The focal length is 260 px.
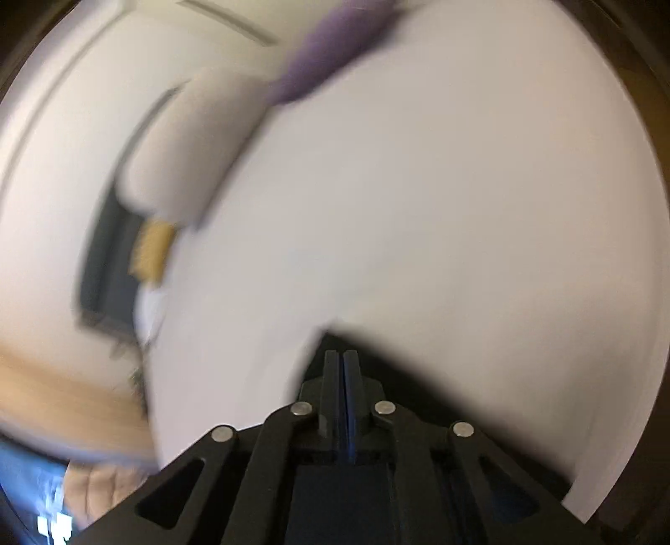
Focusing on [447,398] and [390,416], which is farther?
[447,398]

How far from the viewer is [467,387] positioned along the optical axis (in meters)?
0.113

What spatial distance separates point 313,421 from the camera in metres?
0.076

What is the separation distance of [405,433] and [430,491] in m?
0.023

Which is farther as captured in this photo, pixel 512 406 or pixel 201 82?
pixel 201 82

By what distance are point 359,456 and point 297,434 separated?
0.020 meters

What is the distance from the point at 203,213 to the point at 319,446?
79.5cm

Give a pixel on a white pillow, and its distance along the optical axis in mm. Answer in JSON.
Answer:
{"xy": [189, 159], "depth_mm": 587}

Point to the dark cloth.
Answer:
(402,382)

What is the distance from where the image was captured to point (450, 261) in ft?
0.479

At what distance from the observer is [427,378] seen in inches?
5.19

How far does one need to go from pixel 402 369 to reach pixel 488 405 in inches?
2.24

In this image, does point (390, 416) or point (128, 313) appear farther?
point (128, 313)

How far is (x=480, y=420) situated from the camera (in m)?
0.101

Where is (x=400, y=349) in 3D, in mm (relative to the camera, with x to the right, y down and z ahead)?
(40, 38, 152)

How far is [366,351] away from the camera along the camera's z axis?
0.170m

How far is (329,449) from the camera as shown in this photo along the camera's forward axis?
6.4cm

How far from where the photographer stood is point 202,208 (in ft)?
2.258

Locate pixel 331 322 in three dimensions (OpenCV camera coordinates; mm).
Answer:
(-2, 29, 204)
